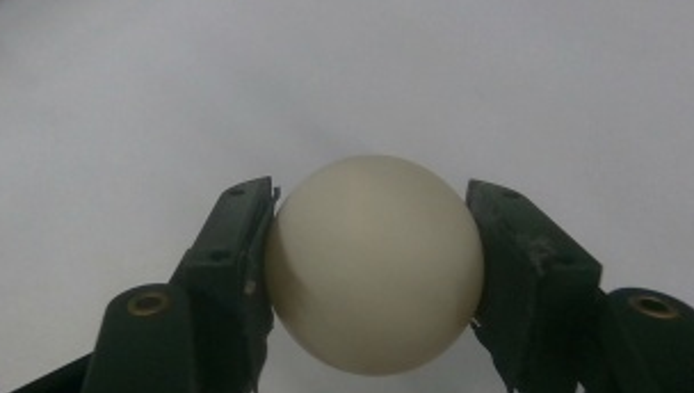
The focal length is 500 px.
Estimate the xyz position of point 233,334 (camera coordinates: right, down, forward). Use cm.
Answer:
(-1.7, 2.0, 7.2)

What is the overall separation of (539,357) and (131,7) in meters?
0.24

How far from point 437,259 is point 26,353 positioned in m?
0.16

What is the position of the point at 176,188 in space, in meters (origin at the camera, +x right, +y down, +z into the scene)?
(-0.069, -0.003, 0.196)

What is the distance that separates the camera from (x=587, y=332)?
7.3cm

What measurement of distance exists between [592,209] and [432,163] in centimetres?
6.6

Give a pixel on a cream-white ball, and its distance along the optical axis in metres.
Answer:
(377, 263), 0.077 metres

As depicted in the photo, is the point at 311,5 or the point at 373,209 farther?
the point at 311,5

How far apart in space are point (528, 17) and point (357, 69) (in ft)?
0.30

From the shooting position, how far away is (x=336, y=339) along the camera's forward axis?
8.3cm

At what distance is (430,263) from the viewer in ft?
0.26

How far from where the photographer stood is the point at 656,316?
0.07 m

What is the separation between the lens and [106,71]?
21.9 cm

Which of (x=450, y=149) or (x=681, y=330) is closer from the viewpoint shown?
(x=681, y=330)

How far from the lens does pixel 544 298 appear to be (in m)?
0.07

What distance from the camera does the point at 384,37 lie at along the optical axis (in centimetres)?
23.7

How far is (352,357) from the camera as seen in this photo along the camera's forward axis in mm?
84

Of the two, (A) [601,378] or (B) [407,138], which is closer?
(A) [601,378]
